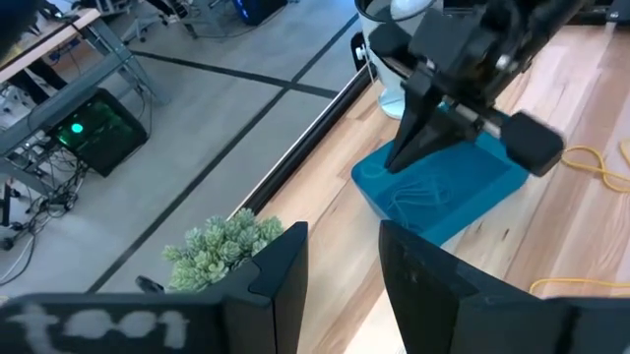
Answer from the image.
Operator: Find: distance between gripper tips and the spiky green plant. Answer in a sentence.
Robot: The fingertips are 8.7 inches from the spiky green plant.
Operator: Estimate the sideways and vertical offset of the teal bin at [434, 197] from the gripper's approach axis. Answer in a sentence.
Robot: The alignment correction needed for the teal bin at [434, 197] in the end effector's frame is 4.6 inches right and 3.1 inches down.
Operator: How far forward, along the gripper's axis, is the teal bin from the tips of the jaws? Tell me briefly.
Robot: 8.7 inches ahead.
